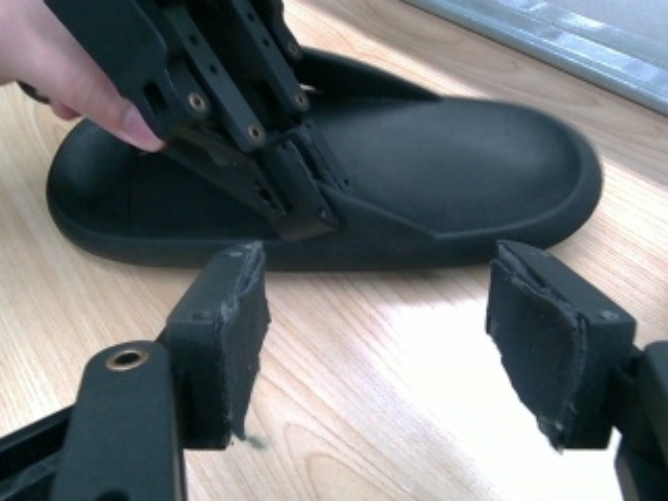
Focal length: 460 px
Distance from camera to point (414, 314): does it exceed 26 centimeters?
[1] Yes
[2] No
[2] No

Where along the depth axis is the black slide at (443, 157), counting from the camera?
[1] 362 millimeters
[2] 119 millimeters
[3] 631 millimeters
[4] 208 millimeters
[4] 208 millimeters

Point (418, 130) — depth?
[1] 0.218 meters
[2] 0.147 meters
[1] 0.218 meters

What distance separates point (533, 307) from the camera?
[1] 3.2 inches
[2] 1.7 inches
[1] 3.2 inches

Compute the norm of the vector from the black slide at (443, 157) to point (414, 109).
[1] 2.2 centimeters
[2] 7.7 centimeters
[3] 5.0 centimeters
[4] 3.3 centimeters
[4] 3.3 centimeters

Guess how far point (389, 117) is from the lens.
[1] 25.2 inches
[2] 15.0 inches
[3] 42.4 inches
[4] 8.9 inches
[4] 8.9 inches

